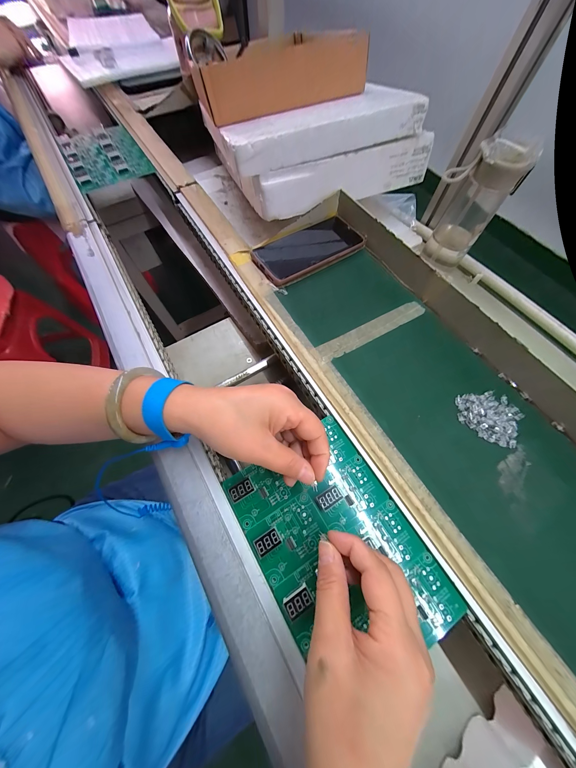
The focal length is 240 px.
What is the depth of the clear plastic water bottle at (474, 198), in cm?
40.9
